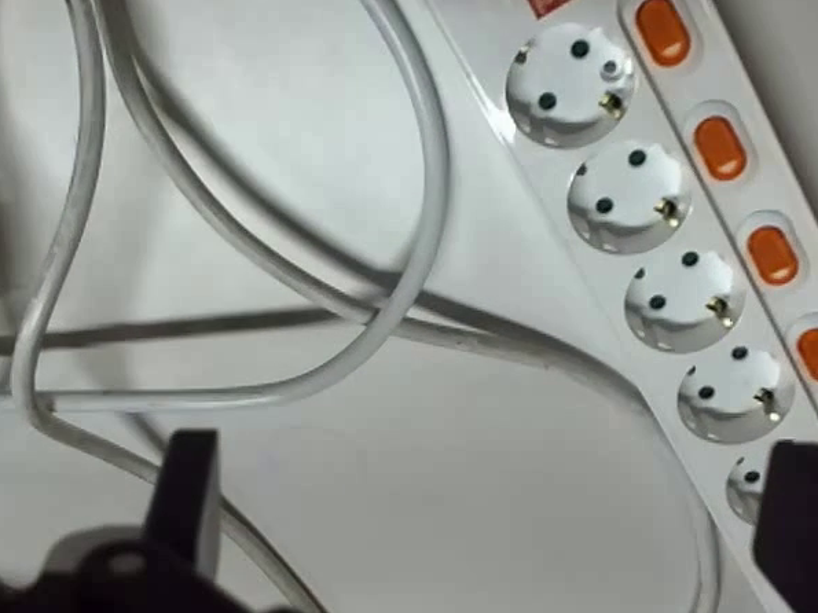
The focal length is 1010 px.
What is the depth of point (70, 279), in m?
0.410
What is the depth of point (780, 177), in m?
0.321
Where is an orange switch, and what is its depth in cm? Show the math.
Location: (664, 33)
Edge pixels: (648, 0), (679, 63)
Size in pixels = √((679 − 648)² + (63 − 0)²) = 70 px
Real size ≈ 2.1 cm
Distance = focal length × real size / size in pixels = 1010 × 2.1 / 70 = 30.3 cm
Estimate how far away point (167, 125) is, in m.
0.375
